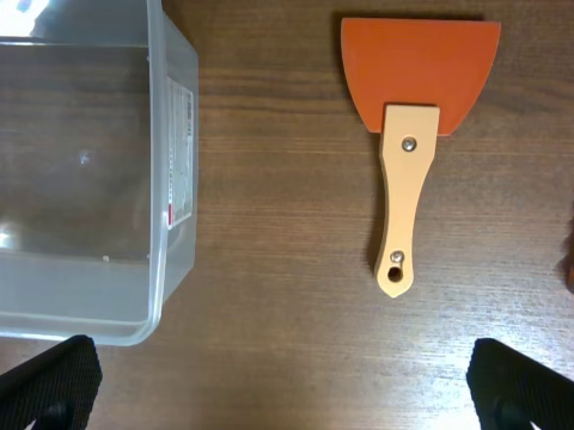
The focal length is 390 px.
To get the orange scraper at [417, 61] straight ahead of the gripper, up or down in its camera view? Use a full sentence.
In the gripper's camera frame, the direction toward the orange scraper at [417, 61] is up.
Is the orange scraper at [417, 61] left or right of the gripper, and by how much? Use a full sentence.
The lateral offset of the orange scraper at [417, 61] from the gripper fingertips is 8.7 centimetres to the right.
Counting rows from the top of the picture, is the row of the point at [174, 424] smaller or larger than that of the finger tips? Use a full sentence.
The row number is larger for the point at [174, 424].
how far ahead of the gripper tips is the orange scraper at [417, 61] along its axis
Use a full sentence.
Ignoring sideways offset, the orange scraper at [417, 61] is ahead of the fingertips along the tool axis by 19.4 centimetres.
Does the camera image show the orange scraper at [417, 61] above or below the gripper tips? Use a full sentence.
The orange scraper at [417, 61] appears above the gripper tips in the camera image.
